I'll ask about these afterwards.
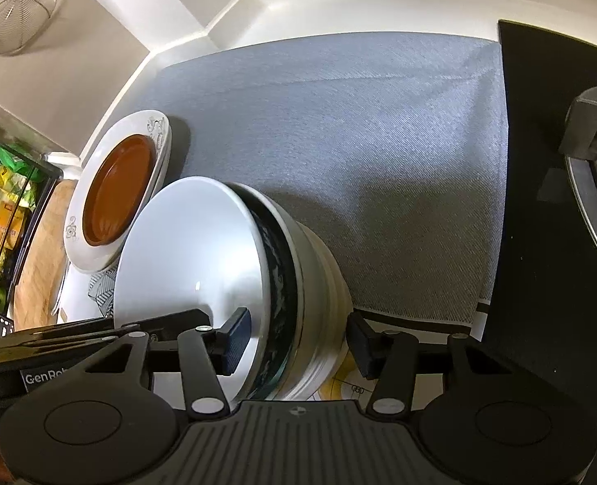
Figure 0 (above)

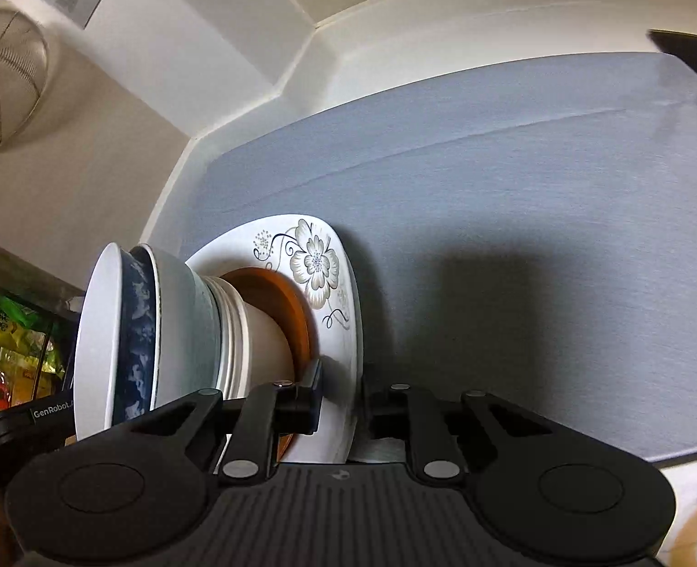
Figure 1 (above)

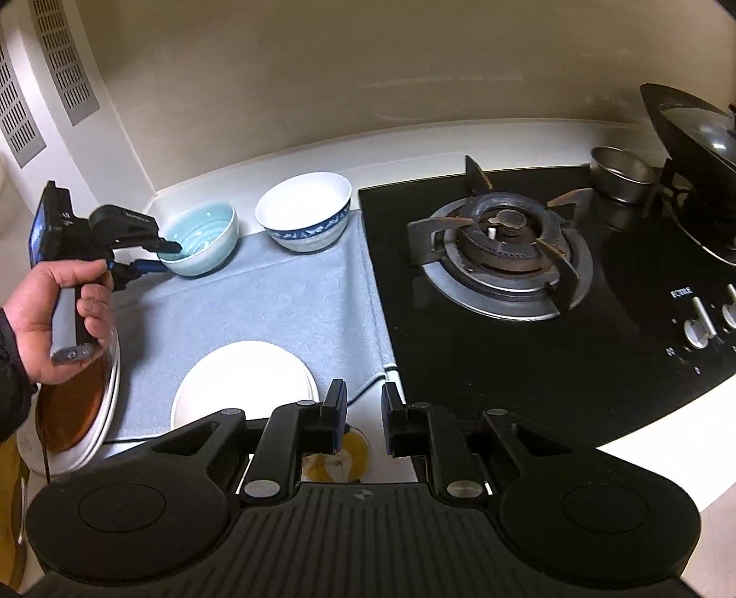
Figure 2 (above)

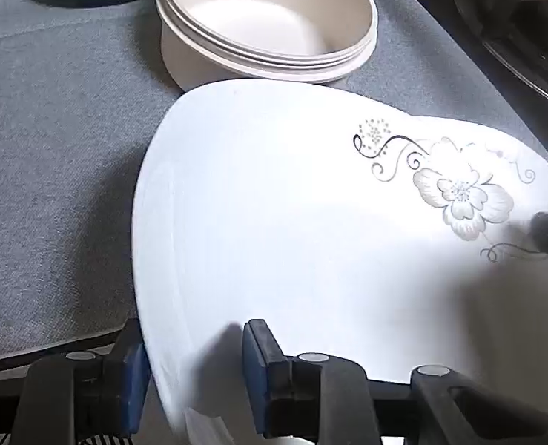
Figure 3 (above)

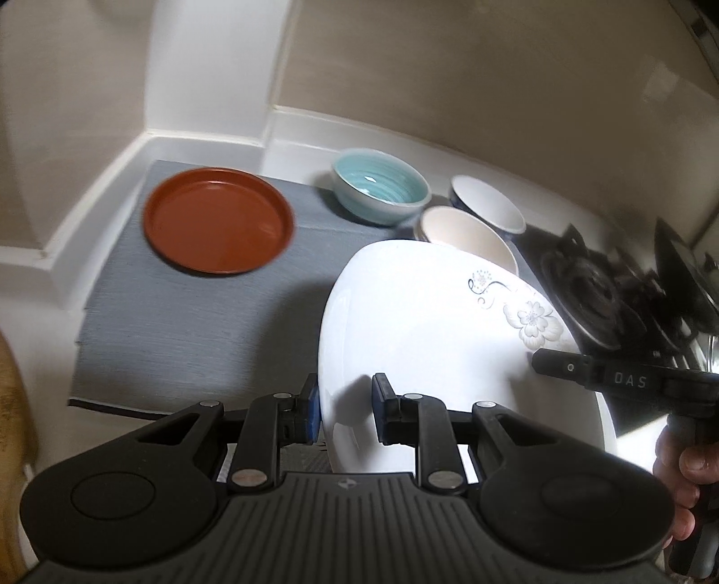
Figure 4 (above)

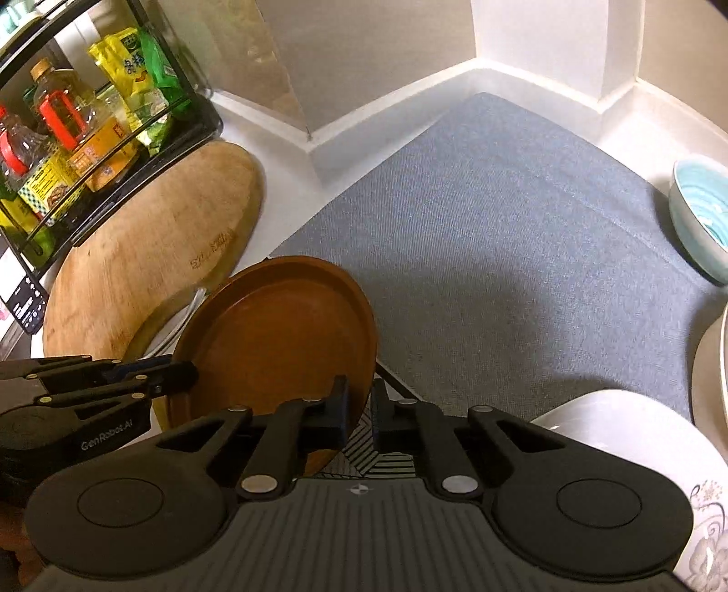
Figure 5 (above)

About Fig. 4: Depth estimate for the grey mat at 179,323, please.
23 cm
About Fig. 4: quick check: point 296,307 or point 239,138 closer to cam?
point 296,307
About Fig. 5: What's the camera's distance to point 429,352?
20 cm
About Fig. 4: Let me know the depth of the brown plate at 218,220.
31 cm
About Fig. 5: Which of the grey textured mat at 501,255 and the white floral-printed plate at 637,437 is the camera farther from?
the grey textured mat
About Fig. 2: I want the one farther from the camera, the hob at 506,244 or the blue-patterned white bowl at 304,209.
the blue-patterned white bowl
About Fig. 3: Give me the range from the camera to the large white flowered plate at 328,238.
21 cm
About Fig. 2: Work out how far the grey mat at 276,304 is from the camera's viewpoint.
37 cm
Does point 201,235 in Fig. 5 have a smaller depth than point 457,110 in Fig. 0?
nope
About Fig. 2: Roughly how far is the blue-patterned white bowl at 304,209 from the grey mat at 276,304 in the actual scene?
14 cm
